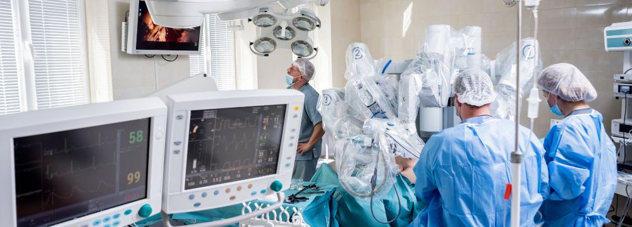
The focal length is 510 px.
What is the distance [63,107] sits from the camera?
1.29 m

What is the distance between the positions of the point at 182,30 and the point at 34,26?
1014 millimetres

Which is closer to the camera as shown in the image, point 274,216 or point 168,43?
point 274,216

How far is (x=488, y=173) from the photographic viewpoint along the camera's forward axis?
6.88 ft

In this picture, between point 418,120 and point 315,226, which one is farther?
point 418,120

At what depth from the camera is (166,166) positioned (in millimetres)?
1528

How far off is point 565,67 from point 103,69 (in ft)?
9.99

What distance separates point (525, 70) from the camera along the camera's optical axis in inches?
115

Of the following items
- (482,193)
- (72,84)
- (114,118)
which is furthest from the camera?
(72,84)

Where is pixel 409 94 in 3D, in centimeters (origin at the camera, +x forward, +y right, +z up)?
(266, 49, 10)

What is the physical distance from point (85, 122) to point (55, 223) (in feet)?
0.92

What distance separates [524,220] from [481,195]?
0.98 ft

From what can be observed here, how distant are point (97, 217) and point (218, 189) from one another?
0.38 meters

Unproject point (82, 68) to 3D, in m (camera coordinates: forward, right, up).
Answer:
(3.75, -1.74, 0.34)

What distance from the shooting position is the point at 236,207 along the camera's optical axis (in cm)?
243

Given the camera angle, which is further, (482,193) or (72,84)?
(72,84)

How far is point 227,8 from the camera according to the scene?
1612 mm

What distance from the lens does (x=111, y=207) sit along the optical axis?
1.42 metres

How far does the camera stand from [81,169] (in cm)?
132

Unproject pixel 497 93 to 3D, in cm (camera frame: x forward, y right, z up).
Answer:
(299, 108, 12)

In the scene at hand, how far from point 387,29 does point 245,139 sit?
16.1 feet

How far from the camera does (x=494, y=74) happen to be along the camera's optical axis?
10.5 ft

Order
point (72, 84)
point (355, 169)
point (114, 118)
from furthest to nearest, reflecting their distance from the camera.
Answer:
point (72, 84)
point (355, 169)
point (114, 118)
